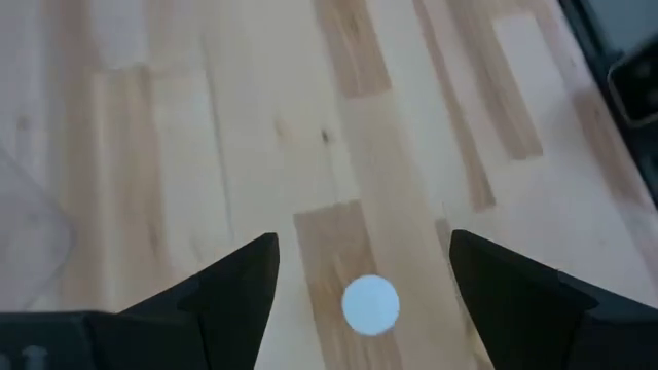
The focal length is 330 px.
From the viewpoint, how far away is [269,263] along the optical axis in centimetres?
9.5

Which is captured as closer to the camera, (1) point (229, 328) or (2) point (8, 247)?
(1) point (229, 328)

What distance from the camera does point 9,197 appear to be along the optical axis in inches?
9.60

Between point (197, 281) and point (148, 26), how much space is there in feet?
0.937

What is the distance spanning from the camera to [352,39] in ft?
0.862

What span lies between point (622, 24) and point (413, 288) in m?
0.247

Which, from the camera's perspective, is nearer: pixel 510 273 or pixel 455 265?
pixel 510 273

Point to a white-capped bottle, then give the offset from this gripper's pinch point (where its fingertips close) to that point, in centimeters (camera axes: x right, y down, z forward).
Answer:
[370,304], offset (0.8, 3.7, 5.1)

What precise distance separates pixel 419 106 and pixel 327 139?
7.3cm

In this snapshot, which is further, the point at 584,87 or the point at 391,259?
the point at 584,87

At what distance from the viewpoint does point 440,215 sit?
0.739 ft

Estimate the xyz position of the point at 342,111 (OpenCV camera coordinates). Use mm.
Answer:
(8, -57, 248)

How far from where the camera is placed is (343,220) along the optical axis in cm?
22.9

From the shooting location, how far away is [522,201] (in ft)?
0.735

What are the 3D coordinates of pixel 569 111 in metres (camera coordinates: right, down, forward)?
(0.171, -0.055, 0.237)

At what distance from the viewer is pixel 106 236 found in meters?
0.234

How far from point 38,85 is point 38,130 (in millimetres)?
39

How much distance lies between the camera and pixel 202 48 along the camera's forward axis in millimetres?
268
